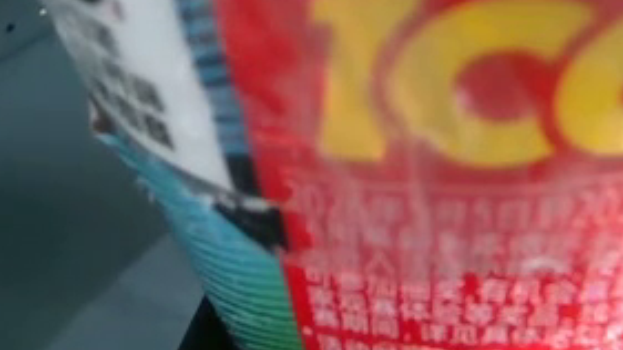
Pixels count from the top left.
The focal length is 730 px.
Operator: What's the camera depth reading for the spot at x=127, y=224? Give it in cm. A rough figure will do. Digits only.
Robot: 37
Operator: What distance separates the spot at x=27, y=297 from the camera? Give it in cm. A rough figure will do. Digits only.
Robot: 34
Operator: For this image, is the camera closer to the spot at x=147, y=300 or not, when compared with the spot at x=16, y=138? Reply YES or NO.
Robot: YES
